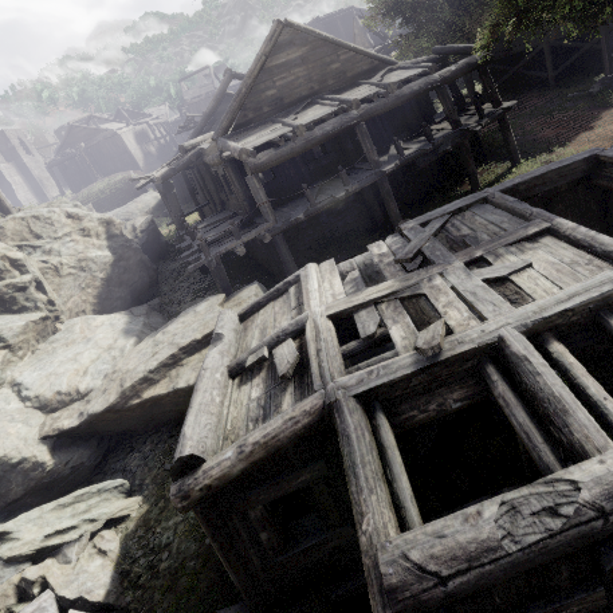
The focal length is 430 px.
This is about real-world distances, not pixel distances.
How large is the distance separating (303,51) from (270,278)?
911 centimetres

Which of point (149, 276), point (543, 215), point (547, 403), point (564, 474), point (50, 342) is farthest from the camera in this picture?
point (149, 276)

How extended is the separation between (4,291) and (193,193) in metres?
16.3

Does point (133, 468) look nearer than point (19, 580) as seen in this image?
No

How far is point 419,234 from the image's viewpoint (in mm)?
8786

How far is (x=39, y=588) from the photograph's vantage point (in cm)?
881

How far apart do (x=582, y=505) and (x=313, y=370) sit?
138 inches

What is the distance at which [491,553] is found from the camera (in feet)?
11.6

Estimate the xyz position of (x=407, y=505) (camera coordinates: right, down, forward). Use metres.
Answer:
(1.02, 1.95, 4.46)

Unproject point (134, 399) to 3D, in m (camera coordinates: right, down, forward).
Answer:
(-4.11, 2.16, 11.09)

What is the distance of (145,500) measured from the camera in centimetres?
1029

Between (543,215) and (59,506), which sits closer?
(543,215)

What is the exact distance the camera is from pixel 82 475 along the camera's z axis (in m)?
11.6

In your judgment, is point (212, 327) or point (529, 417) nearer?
point (529, 417)

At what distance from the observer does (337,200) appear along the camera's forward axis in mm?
15100

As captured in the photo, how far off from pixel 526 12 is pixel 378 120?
667cm

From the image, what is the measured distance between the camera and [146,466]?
11.2m

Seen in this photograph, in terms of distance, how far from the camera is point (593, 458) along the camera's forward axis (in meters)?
3.65

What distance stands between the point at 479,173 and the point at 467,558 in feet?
61.7

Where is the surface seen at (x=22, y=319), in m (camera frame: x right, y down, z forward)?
(-8.99, 0.31, 14.53)

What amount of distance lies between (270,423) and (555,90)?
97.6 feet

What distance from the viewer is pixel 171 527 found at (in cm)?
941

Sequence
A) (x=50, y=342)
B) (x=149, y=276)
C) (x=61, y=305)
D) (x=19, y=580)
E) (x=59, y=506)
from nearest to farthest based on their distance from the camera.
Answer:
(x=19, y=580) → (x=59, y=506) → (x=50, y=342) → (x=61, y=305) → (x=149, y=276)
